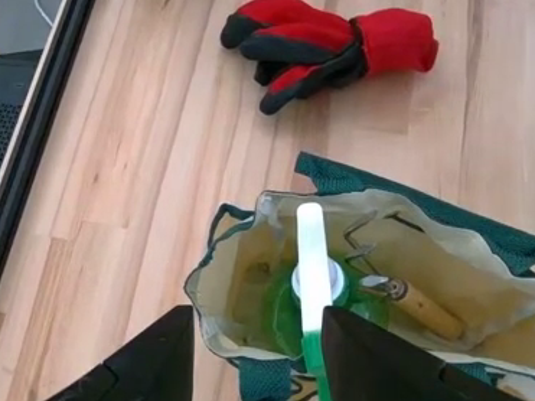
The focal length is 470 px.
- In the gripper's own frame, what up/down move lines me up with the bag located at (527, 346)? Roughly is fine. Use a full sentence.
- In gripper coordinates, the vertical correction needed to align with the bag located at (527, 346) is 7 cm down.
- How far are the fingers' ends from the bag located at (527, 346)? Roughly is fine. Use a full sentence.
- The distance from the fingertips to the bag is 20 cm.
